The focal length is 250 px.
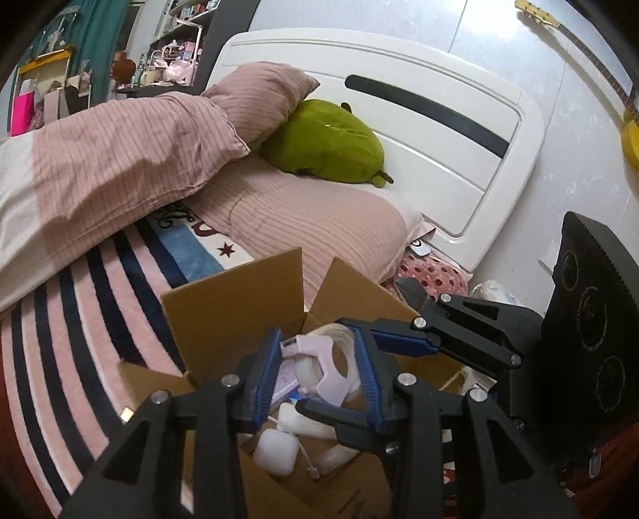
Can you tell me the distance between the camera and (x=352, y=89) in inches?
24.33

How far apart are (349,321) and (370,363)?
0.041 metres

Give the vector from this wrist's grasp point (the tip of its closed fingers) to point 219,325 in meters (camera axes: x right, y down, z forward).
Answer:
(-0.076, 0.008, 0.045)

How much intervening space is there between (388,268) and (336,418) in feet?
1.270

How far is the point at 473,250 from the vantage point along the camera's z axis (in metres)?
0.579

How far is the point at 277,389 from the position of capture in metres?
0.245

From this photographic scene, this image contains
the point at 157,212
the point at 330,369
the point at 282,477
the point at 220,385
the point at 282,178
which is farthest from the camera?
the point at 282,178

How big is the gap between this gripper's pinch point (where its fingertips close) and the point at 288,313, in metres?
0.105

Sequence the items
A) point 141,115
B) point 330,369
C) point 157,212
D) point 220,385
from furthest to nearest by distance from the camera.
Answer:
1. point 157,212
2. point 141,115
3. point 330,369
4. point 220,385

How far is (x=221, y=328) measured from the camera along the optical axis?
6.95 inches

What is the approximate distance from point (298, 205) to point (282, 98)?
10.90 inches

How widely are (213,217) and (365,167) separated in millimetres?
379

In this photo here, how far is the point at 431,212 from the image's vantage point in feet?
2.030

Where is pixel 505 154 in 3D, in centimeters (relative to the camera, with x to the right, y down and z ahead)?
(48.9, -30.2, 44.6)

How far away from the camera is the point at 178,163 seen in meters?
0.378

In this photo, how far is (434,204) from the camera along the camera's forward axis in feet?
1.991

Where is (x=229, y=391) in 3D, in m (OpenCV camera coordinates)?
(-0.030, 0.041, 0.071)

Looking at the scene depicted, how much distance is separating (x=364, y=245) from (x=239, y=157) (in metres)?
0.284

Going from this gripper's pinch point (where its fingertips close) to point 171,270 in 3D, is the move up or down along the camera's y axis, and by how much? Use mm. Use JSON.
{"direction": "up", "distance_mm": 34}

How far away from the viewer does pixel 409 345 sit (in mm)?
119

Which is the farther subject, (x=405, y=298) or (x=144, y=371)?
(x=405, y=298)

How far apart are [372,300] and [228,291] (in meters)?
0.117

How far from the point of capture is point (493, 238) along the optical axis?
0.539 metres

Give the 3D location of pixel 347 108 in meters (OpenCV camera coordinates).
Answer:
(0.091, -0.502, 0.641)

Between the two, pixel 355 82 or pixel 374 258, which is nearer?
pixel 374 258

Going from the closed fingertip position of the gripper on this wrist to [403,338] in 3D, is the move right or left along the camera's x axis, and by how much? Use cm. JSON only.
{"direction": "right", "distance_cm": 4.4}

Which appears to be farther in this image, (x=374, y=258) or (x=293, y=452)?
(x=374, y=258)
